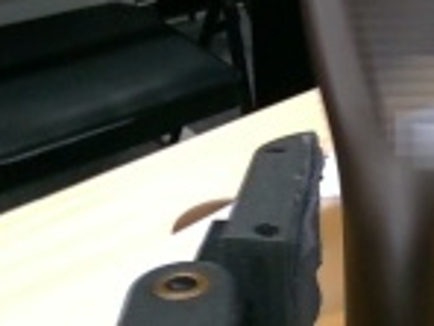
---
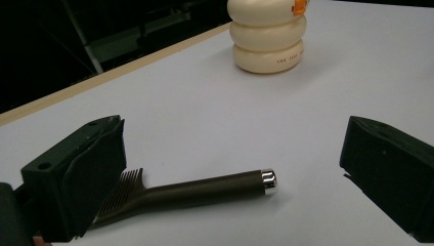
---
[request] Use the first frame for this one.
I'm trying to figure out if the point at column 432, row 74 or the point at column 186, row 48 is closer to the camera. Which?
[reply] the point at column 432, row 74
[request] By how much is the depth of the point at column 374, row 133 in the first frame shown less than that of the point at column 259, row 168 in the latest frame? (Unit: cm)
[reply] 9 cm
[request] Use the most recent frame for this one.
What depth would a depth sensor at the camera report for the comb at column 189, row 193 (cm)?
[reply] 16 cm
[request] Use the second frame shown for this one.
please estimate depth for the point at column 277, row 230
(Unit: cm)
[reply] 15 cm
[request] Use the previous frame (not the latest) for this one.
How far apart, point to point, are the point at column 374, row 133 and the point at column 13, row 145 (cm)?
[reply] 78 cm
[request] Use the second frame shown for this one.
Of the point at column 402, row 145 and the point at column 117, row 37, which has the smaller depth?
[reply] the point at column 402, row 145
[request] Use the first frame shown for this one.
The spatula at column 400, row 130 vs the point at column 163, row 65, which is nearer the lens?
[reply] the spatula at column 400, row 130
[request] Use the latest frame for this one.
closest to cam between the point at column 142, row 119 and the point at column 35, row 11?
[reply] the point at column 142, row 119
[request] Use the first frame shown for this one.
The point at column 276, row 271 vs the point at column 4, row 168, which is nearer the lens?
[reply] the point at column 276, row 271
